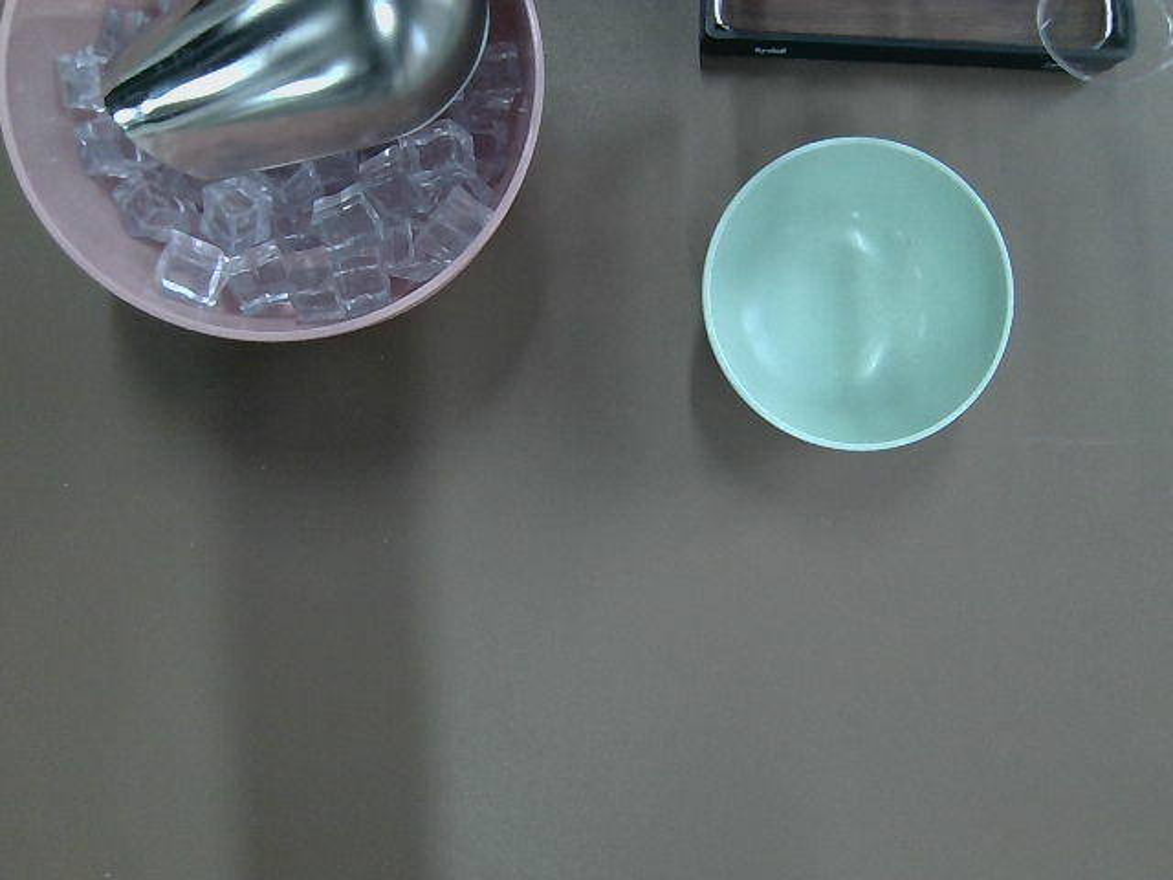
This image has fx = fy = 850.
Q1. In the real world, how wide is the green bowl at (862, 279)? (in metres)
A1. 0.135

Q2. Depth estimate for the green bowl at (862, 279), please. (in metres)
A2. 0.413

